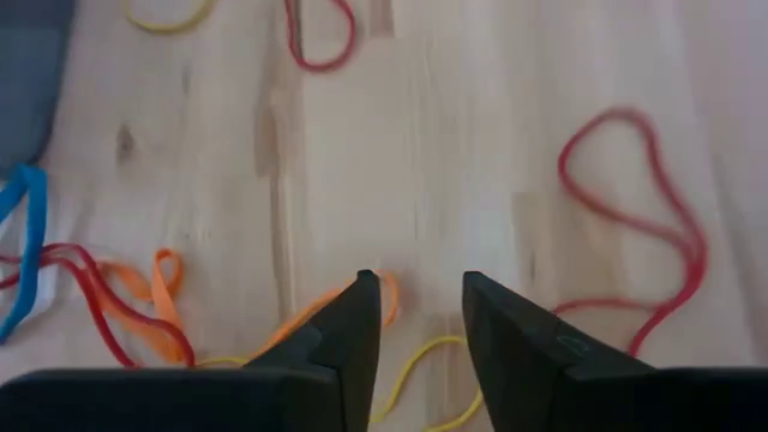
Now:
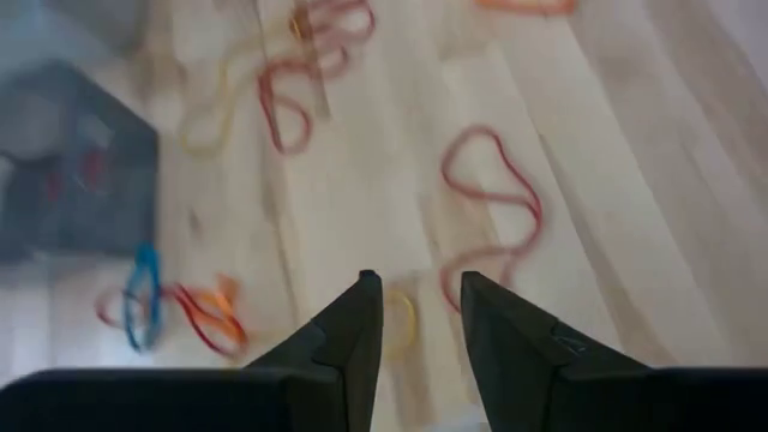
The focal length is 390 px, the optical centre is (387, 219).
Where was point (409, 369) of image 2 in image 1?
out of view
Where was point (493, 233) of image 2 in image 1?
[623, 274]
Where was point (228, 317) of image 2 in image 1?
[166, 321]
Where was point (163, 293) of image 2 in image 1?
[49, 254]
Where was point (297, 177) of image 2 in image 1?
[321, 113]
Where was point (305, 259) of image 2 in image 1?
[316, 251]
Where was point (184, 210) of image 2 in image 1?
[110, 120]
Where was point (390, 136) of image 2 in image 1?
[486, 87]
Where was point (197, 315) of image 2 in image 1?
[108, 306]
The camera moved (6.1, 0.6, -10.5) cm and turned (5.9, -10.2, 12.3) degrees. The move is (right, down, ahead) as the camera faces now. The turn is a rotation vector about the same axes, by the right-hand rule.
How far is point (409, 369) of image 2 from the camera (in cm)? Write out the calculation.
Same point in image 1: out of view, so can't triangulate
Depth by eye ≈ 23.4 cm
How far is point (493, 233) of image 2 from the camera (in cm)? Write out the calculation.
Same point in image 1: (623, 274)
Lens distortion: small
Without the rotation = (623, 274) rotated by (-5.9, 10.2, -12.3) degrees = (747, 258)
Parallax in x = 747 - 493 = 254 px
Pixels from centre = 747 - 387 = 360 px
Depth = (focal length × move right - pixels from centre × move ahead) / parallax = (390 × 6.1 - 360 × (-10.5)) / 254 = (2379 - (-3780)) / 254 = 6159 / 254 = 24.2 cm
